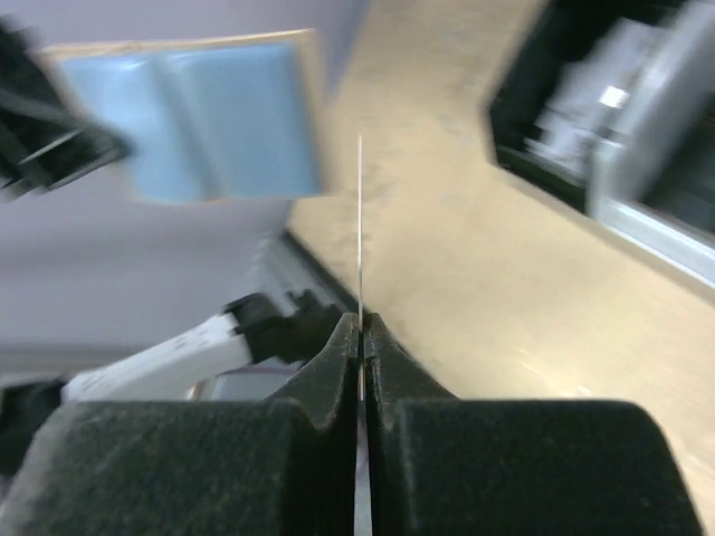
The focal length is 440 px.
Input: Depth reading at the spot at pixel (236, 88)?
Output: Around 22.4 cm
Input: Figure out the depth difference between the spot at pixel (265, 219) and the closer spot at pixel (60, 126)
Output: Around 56.0 cm
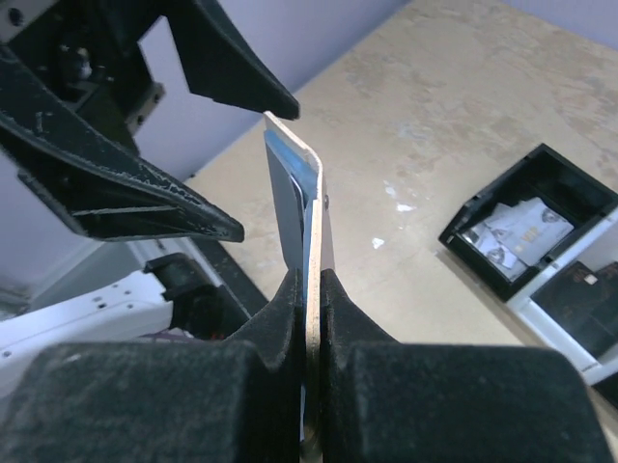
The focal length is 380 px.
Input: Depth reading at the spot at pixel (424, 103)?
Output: Around 66.3 cm
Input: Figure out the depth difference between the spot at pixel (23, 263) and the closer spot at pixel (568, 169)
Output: Around 15.7 cm
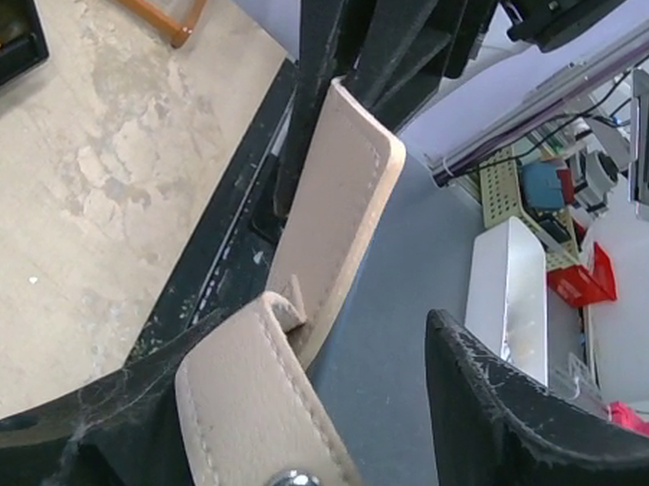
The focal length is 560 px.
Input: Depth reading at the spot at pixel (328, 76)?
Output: Around 16.0 cm
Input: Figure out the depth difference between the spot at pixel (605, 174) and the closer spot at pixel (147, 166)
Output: Around 86.3 cm
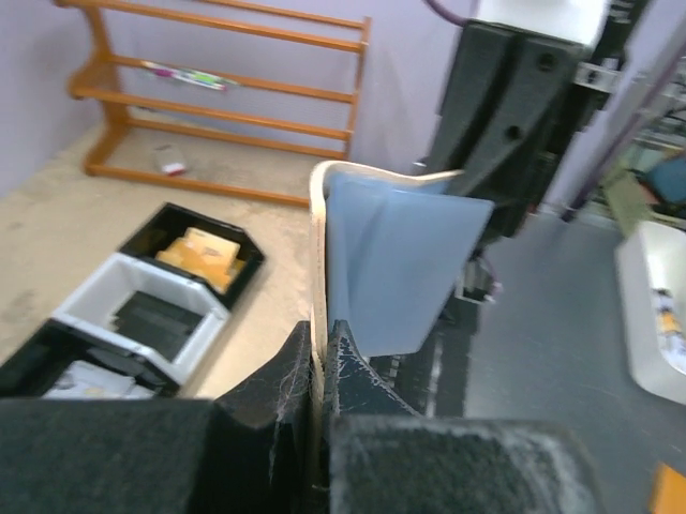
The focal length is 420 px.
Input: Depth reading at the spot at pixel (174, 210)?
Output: Around 66.9 cm
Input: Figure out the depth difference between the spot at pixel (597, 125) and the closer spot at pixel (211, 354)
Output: Around 18.9 cm
